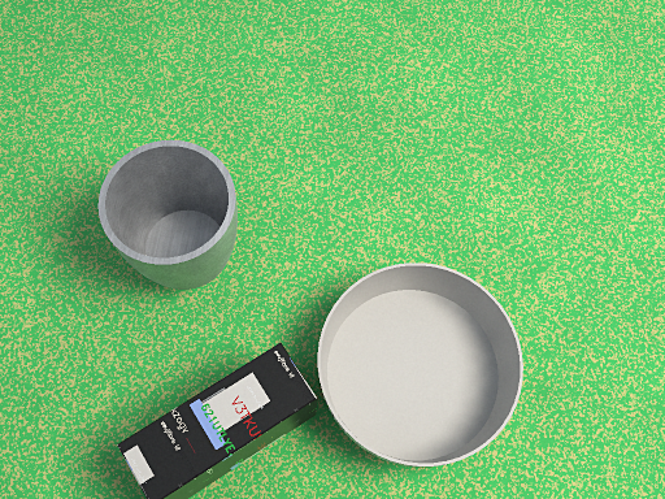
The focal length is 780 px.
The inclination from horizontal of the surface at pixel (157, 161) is 88°.
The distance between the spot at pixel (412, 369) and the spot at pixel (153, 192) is 19.0 cm.
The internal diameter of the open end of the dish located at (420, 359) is 11.2 cm.
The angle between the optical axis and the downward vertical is 21°.
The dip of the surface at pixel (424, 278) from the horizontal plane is 82°.
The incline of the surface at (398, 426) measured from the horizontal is 0°.
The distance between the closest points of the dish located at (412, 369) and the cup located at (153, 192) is 6.8 cm.
